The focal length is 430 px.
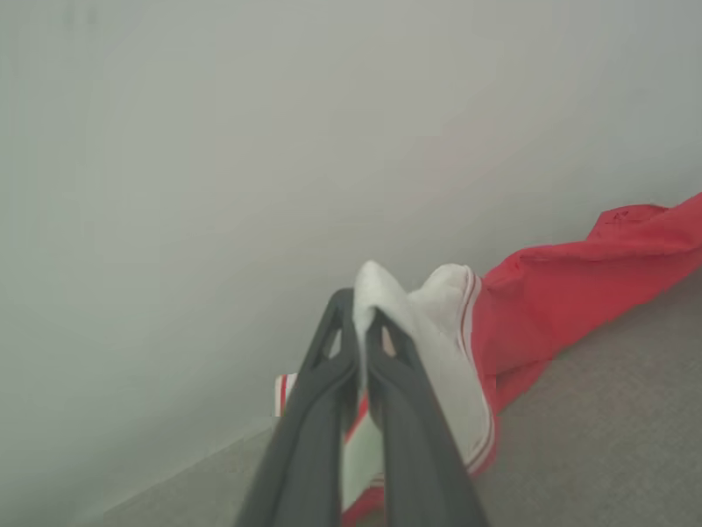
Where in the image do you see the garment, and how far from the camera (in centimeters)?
(637, 258), 25.3 centimeters

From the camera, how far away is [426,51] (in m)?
0.361

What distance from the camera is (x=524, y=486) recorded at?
217mm

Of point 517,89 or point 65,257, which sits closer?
point 65,257

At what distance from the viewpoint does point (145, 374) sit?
43.0 centimetres

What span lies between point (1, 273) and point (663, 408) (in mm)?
483

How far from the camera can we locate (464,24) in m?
0.360

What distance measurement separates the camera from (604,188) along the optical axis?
501 millimetres

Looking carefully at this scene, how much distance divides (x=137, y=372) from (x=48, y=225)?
0.161m

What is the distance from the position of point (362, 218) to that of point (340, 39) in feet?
0.516

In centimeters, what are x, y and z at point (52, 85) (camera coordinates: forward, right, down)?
(30.1, -20.4, -12.2)

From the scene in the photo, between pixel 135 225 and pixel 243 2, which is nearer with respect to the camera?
pixel 243 2

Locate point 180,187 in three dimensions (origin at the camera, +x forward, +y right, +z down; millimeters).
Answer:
(358, -138, -62)

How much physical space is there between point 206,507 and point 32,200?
0.843ft

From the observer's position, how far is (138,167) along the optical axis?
0.342m

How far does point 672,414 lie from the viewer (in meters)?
0.230

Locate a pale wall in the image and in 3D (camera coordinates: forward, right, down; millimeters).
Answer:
[87, 143], at (324, -192, -88)

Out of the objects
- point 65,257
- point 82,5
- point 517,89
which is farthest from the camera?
point 517,89

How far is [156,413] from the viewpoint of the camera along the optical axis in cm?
45.1
